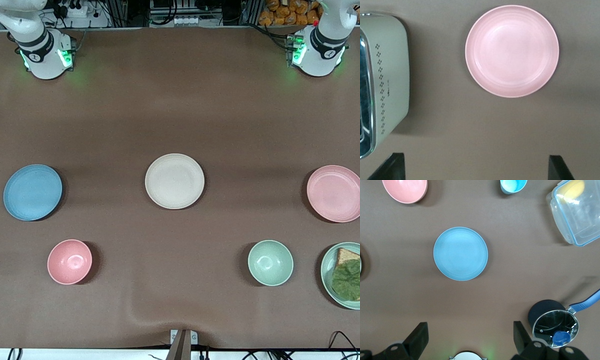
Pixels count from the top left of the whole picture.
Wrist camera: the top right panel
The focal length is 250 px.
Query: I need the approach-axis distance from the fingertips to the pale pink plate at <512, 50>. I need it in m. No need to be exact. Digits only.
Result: 0.39
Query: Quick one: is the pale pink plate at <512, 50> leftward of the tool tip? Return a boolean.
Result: false
